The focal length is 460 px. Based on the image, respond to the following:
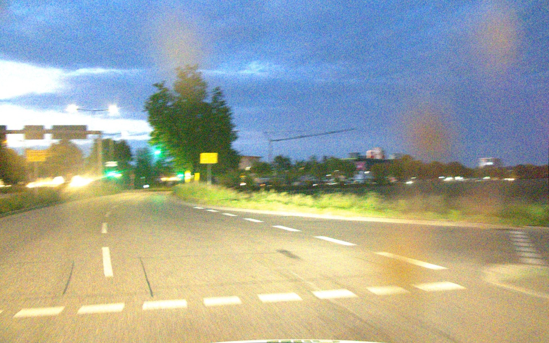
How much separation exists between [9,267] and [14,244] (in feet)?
10.3

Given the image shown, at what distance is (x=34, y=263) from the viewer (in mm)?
8344

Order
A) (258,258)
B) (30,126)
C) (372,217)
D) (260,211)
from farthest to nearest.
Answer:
(30,126), (260,211), (372,217), (258,258)

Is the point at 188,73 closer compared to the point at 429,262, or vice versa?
the point at 429,262

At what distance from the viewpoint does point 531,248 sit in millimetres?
9015

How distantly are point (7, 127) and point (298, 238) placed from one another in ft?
177

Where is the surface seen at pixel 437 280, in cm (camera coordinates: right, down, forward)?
(221, 149, 644)

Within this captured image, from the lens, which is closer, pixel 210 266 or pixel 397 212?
pixel 210 266

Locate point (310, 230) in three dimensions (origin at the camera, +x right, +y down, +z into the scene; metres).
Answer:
(0.86, 1.63, 12.82)

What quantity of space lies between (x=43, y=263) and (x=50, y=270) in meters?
0.91

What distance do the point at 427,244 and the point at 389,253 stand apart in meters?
1.44

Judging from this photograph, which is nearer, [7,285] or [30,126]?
[7,285]

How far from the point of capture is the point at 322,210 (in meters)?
17.4

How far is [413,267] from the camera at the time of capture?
24.3 feet

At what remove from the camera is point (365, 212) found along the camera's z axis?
15.9 metres

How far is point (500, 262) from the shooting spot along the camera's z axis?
762 cm

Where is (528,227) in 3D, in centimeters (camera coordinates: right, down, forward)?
(670, 150, 1237)

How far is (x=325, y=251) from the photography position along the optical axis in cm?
921

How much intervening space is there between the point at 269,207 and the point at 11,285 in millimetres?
13393

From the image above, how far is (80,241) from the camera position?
11185 millimetres

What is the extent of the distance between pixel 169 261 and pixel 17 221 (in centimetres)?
1141

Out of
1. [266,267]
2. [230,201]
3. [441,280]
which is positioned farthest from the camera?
[230,201]

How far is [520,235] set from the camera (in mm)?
10916
